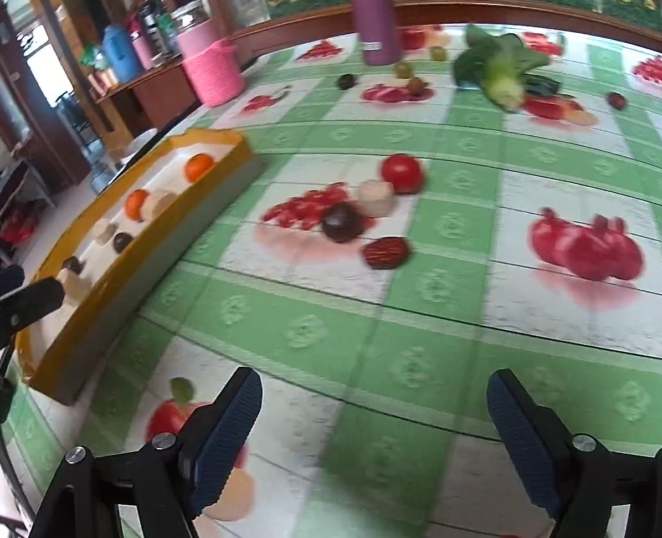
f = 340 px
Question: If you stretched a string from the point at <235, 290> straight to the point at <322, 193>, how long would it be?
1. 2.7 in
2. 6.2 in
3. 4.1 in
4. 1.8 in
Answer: 3.

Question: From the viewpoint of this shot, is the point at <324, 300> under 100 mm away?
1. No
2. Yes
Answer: 1.

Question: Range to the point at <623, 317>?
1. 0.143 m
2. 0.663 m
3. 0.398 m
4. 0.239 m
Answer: 1.

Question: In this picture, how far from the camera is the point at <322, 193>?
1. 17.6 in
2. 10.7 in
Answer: 2.

